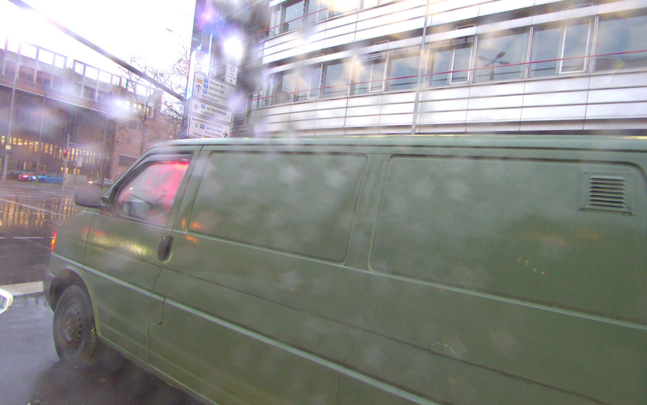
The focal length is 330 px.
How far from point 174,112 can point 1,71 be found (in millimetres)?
54505

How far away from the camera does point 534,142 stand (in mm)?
1300

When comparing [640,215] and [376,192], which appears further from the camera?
[376,192]

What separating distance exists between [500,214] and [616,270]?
375 mm

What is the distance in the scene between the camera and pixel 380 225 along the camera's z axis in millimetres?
1510

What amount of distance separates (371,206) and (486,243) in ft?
1.48

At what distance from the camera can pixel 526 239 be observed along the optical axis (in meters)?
1.13

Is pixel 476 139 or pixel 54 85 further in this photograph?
pixel 54 85

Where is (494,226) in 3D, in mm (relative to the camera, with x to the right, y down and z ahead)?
(659, 58, 1291)

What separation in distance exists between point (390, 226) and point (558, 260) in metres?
0.59

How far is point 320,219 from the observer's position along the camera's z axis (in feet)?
4.93

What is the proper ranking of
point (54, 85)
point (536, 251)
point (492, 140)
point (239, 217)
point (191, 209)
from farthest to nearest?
point (54, 85)
point (191, 209)
point (239, 217)
point (492, 140)
point (536, 251)

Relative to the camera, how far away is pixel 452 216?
137 cm

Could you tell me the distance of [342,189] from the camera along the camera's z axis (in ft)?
4.82

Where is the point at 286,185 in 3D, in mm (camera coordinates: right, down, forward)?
(-192, -123, 1652)

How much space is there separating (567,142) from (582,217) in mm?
274

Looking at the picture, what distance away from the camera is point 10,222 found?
32.5 meters

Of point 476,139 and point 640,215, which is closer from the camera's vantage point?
point 640,215

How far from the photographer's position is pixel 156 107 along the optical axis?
1477 centimetres

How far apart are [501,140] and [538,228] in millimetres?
353

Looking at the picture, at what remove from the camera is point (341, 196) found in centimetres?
147

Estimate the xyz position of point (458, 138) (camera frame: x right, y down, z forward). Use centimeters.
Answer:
(57, -30, 144)

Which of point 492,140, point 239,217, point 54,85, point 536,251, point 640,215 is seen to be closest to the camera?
point 640,215
